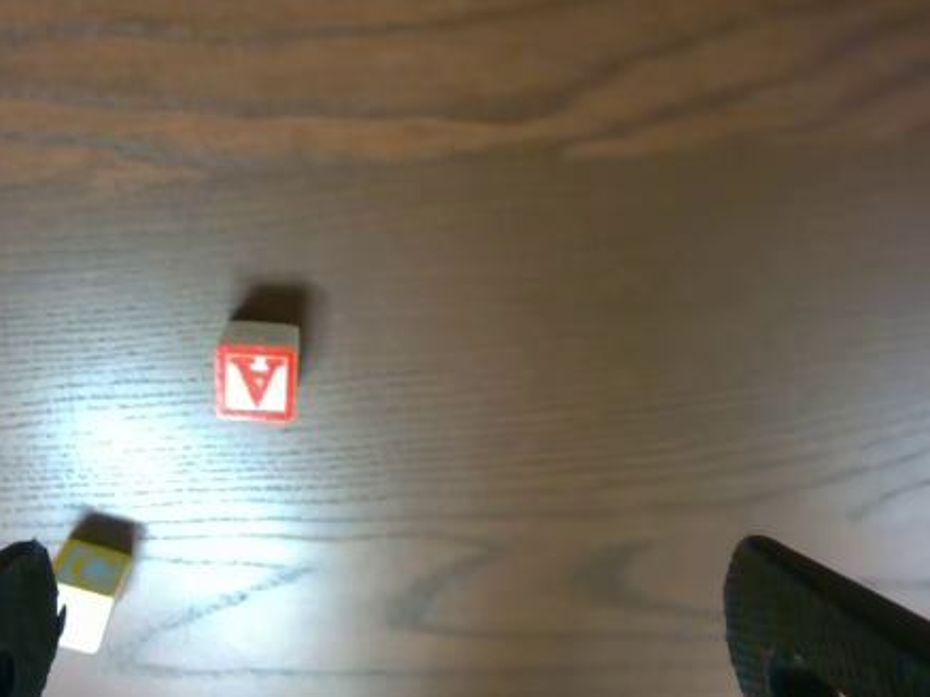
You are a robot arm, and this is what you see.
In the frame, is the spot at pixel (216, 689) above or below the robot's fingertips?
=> The spot at pixel (216, 689) appears below the robot's fingertips in the frame.
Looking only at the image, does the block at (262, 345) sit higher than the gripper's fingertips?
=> Yes.
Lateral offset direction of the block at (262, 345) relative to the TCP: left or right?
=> The block at (262, 345)? left.
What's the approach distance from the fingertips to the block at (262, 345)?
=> The block at (262, 345): 160 mm.
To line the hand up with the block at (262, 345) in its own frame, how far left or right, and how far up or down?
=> It's 45 mm to the left and 37 mm down.
